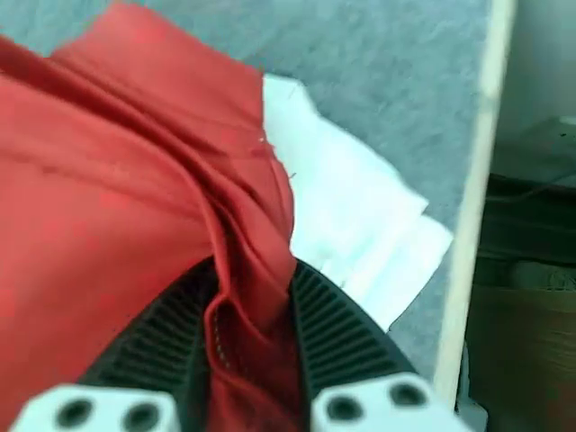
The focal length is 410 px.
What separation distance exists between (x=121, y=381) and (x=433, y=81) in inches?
7.32

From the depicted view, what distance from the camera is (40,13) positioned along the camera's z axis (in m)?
0.237

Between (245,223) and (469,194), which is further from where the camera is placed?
(469,194)

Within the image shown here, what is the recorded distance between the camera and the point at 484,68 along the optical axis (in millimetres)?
197

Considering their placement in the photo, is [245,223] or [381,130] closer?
[245,223]

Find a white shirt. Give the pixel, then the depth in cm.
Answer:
(352, 208), 19.4 cm

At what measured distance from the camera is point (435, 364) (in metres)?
0.187

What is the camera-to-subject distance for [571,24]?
0.349 m

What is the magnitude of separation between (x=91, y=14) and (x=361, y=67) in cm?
15.5

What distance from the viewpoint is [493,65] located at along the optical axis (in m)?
0.196

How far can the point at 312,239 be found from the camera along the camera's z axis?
19.5 centimetres

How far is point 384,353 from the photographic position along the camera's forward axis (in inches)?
3.62

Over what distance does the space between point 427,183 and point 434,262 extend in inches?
1.48

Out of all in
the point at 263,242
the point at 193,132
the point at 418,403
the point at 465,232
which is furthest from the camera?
the point at 465,232

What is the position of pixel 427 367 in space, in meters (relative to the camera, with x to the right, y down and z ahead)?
(0.066, 0.072, 0.187)

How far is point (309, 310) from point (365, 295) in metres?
0.090

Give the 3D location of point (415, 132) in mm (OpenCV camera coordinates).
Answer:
(64, -37, 199)

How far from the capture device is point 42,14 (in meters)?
0.237
